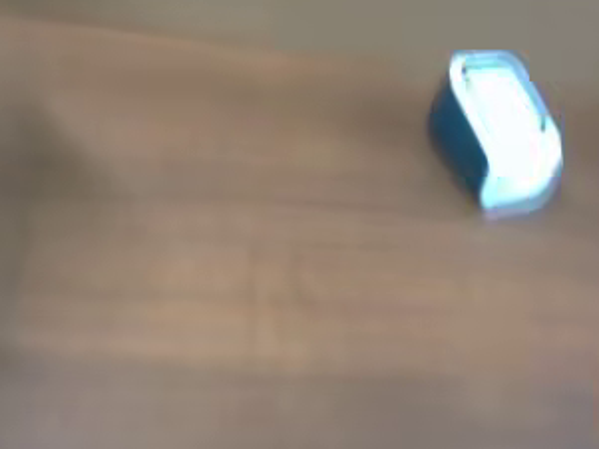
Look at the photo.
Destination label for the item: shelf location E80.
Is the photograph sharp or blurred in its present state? The photograph is blurred.
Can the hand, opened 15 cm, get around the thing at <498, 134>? Yes
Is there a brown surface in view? Yes, a brown surface fills most of the view.
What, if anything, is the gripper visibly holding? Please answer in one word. Nothing
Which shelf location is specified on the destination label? The specified shelf location is E80.
